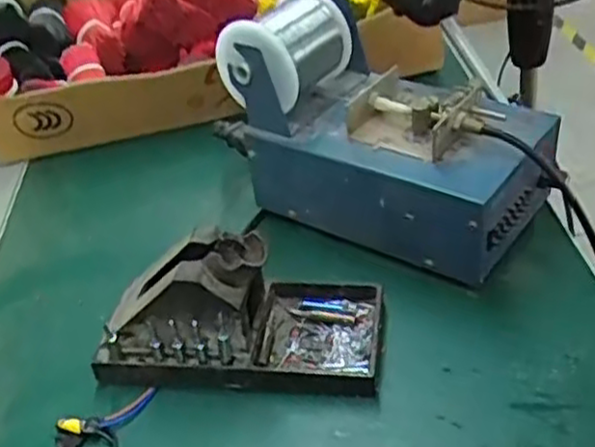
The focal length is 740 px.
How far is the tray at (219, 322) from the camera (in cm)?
42.8
